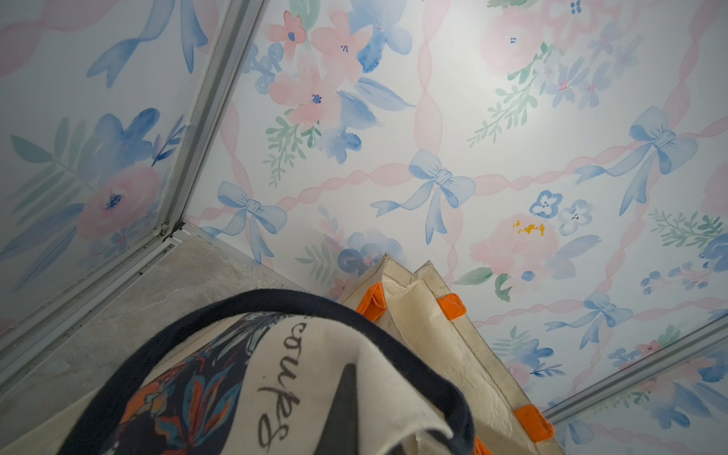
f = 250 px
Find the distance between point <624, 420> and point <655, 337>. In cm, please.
About 23.0 centimeters.
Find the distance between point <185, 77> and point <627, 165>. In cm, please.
About 76.9 centimeters.
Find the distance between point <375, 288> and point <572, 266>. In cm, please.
About 54.2 centimeters.
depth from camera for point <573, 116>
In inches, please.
About 17.7 inches.
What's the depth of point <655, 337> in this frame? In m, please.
About 0.683 meters.
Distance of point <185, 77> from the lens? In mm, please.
About 349 millimeters.
